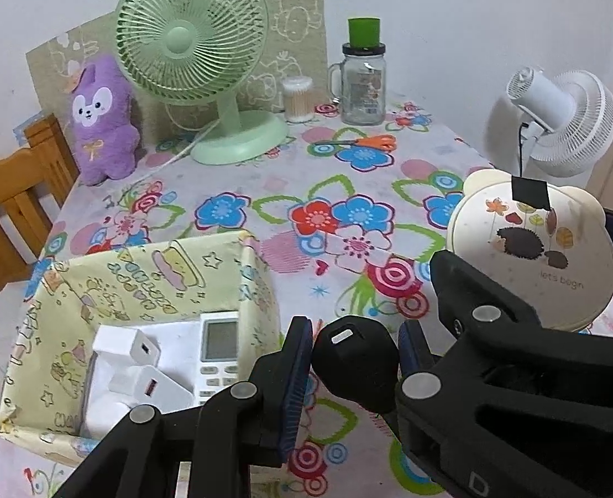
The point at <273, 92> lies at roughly 622 millimetres from the camera.
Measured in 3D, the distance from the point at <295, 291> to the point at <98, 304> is 191 millimetres.
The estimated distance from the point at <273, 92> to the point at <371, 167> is 300 millimetres.
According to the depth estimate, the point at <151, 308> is 275 millimetres from the camera.
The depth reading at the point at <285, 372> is 90 millimetres.
